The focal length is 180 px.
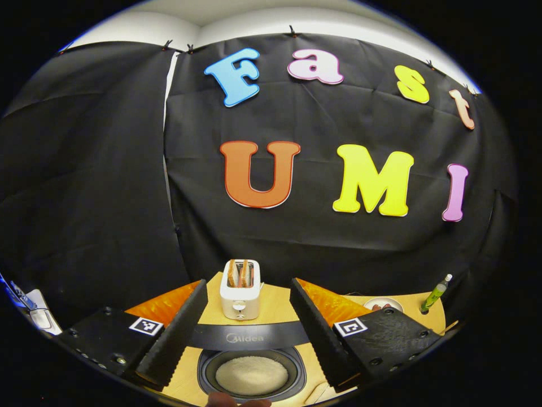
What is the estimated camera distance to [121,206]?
0.546m

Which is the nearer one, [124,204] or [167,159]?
[124,204]

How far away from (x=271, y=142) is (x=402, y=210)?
1.996 feet

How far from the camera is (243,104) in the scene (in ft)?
2.062

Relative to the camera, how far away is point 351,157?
0.603 m

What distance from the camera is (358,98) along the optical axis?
0.529 metres

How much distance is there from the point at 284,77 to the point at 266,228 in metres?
0.715

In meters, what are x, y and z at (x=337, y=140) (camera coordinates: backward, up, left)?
(-0.603, 0.265, -0.251)

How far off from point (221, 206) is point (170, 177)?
0.291m

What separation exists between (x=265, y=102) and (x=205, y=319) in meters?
0.925

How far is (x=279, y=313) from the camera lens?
510 mm

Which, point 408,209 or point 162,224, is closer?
point 408,209

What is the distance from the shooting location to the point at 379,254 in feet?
2.096

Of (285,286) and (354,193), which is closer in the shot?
(354,193)

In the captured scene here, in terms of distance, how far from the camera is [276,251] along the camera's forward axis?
2.417 feet

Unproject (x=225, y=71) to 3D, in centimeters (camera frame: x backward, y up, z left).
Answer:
(-57.4, 66.5, 18.2)

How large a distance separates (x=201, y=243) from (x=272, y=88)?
33.92 inches

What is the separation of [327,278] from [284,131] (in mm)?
729

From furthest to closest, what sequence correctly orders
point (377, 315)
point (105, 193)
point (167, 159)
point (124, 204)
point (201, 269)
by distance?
1. point (201, 269)
2. point (167, 159)
3. point (124, 204)
4. point (105, 193)
5. point (377, 315)

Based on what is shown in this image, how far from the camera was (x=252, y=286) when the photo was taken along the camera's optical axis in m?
0.484

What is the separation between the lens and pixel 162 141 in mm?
659

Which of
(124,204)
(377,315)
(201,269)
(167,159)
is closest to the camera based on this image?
(377,315)

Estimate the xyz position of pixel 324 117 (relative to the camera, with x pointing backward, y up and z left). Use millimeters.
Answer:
(-588, 366, -209)
